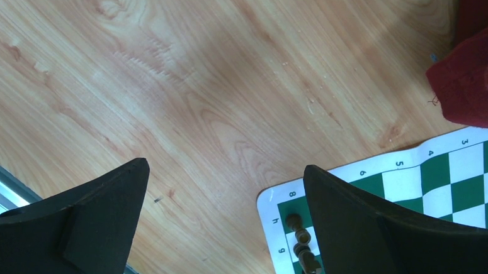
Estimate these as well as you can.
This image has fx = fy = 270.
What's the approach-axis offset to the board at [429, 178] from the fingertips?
About 3 inches

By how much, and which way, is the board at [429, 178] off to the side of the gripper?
Right 8 inches

